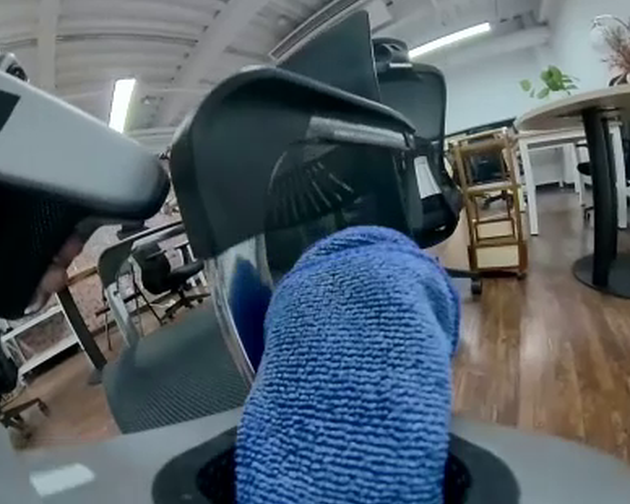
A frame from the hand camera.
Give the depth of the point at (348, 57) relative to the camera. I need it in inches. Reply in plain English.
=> The point at (348, 57) appears at a camera distance of 16.2in.
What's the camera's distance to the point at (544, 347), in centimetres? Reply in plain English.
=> Along the camera's viewing axis, the point at (544, 347) is 54.3cm out.
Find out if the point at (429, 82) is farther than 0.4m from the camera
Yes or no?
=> Yes.
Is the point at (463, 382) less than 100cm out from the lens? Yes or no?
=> Yes.
